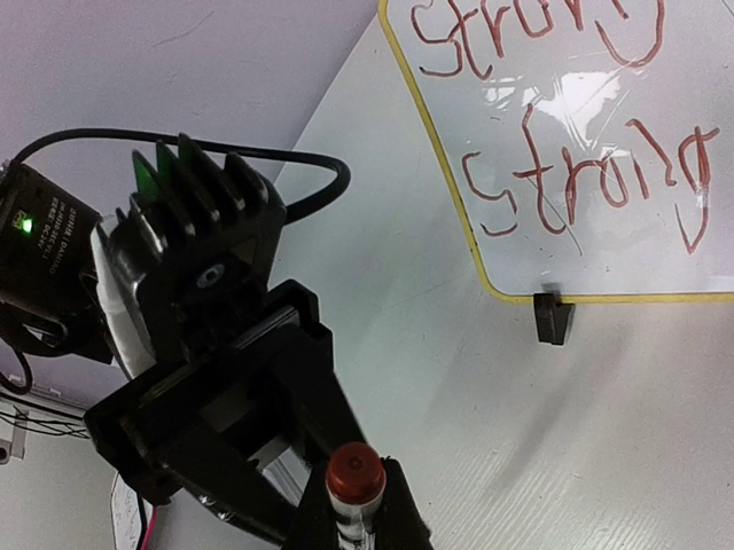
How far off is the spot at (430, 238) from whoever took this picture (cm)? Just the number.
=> 35.3
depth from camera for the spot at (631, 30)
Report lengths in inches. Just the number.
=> 4.6
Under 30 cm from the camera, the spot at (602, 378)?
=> yep
